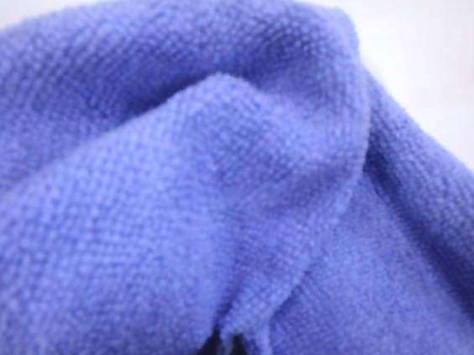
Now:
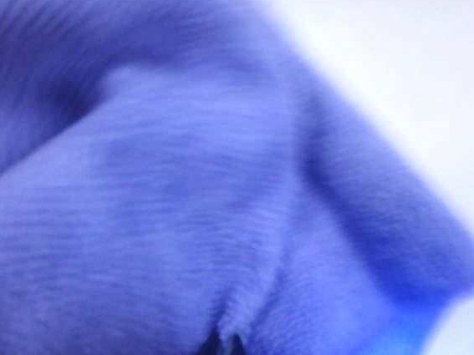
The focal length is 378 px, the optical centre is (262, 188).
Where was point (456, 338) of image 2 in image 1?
out of view
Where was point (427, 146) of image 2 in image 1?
out of view
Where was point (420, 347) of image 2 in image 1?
out of view
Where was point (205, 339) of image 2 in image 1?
moved
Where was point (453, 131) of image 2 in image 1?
out of view
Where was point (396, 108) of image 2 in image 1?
out of view
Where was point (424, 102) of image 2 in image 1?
out of view
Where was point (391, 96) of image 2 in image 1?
out of view
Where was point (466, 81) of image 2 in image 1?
out of view
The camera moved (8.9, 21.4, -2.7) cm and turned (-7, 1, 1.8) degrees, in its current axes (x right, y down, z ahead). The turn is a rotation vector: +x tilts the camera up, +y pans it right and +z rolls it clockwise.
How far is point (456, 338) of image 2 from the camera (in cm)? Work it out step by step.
Match in image 1: out of view, so can't triangulate
Estimated depth ≈ 12.2 cm
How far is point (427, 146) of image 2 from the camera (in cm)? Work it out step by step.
Match in image 1: out of view, so can't triangulate
Estimated depth ≈ 13.3 cm
